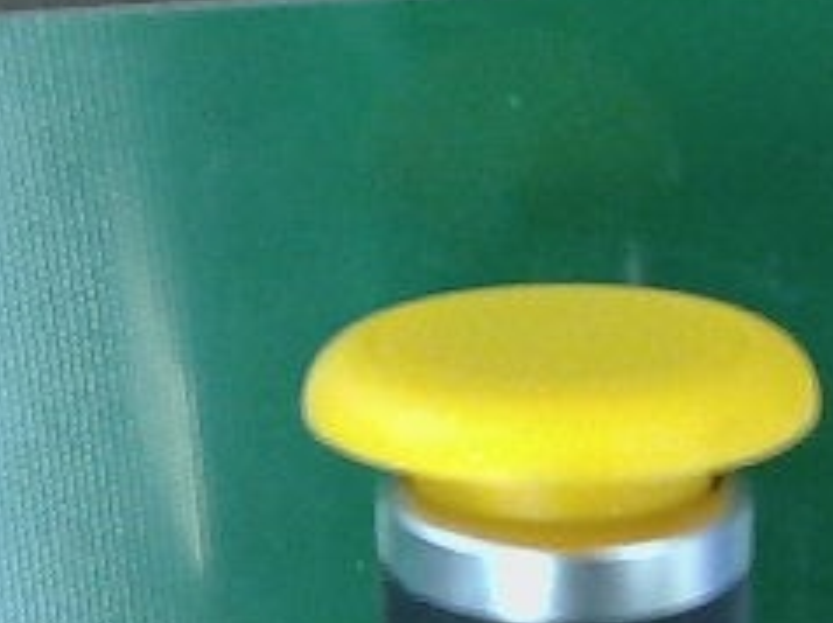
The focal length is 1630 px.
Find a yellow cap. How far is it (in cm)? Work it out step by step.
Position in the image: (554, 414)
Opposite edges: (306, 414), (817, 414)
Apparent size = 817 − 306 = 511 px
True size ≈ 4.3 cm
Depth = focal length × true size / apparent size = 1630 × 4.3 / 511 = 13.7 cm
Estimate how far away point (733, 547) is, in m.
0.135
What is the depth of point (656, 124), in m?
0.161
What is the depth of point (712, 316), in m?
0.146
